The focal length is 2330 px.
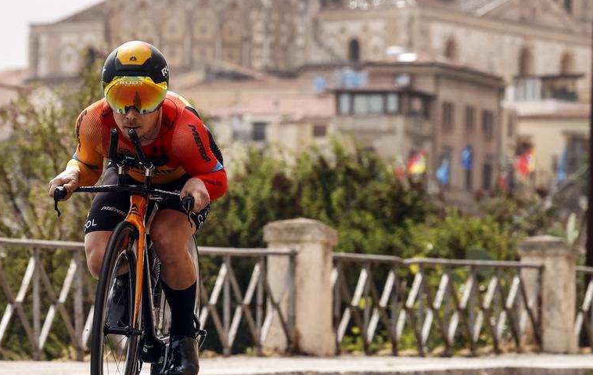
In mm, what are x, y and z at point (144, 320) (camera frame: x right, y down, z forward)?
(-622, 544, 9513)

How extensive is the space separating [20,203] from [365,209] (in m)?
5.98

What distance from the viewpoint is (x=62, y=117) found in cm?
3938

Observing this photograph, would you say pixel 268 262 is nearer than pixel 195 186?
No

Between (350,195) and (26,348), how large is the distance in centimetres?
2032

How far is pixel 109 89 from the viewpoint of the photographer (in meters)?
9.09

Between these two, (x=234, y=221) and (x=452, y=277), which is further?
(x=234, y=221)

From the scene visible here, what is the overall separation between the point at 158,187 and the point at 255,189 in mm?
30687

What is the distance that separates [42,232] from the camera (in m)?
35.3

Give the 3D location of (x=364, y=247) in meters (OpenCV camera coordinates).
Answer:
(1.08, 0.95, 36.89)

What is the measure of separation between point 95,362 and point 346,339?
56.0 ft

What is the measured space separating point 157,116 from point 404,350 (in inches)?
480

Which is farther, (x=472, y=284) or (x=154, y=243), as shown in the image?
(x=472, y=284)

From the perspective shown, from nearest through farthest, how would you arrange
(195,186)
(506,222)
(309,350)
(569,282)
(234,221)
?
(195,186), (309,350), (569,282), (234,221), (506,222)

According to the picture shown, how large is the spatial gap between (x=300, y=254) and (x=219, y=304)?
711 inches

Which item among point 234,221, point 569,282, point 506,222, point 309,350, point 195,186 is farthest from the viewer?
point 506,222

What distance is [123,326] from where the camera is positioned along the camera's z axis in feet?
30.1

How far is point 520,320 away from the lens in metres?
22.5

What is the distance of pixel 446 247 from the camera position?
118 feet

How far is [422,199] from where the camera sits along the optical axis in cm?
4069

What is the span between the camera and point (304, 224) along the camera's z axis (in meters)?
18.4

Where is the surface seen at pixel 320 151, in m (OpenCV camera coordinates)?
(0.45, -0.68, 44.30)

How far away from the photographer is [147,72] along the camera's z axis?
29.9 ft
